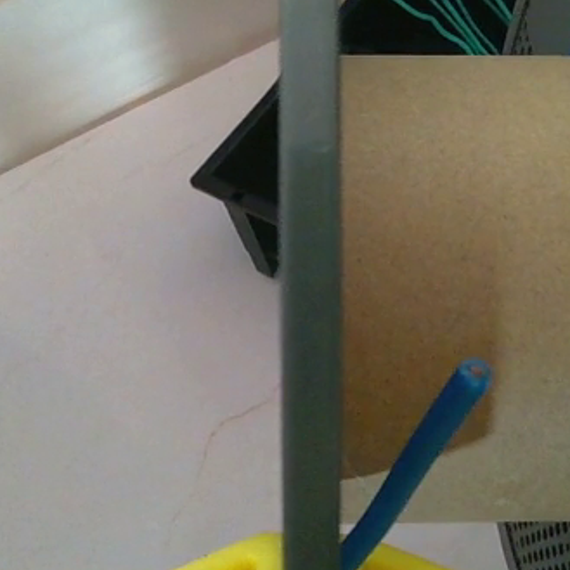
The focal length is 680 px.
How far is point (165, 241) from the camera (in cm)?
47.4
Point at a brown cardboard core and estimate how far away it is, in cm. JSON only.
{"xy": [541, 285], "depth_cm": 9.1}
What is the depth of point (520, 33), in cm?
17.9
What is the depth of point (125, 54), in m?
0.523
